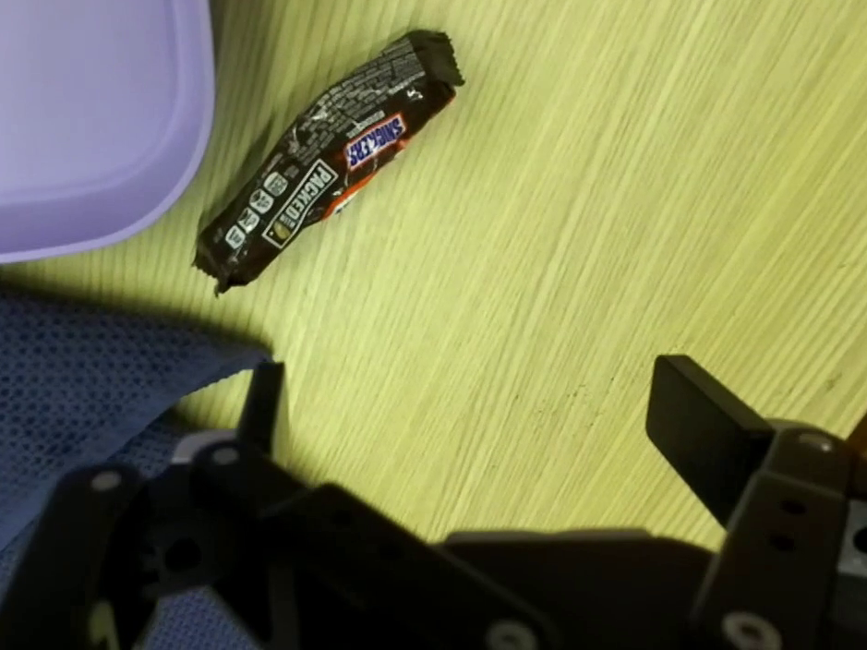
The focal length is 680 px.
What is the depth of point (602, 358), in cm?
31.3
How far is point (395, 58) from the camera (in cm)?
24.1
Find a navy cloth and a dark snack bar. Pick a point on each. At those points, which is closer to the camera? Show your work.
Navy cloth: pixel (1, 385), depth ~ 27.0 cm
Dark snack bar: pixel (375, 108), depth ~ 24.0 cm
Comparison: 24.0 < 27.0
Closer to the camera: dark snack bar
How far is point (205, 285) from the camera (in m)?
0.293
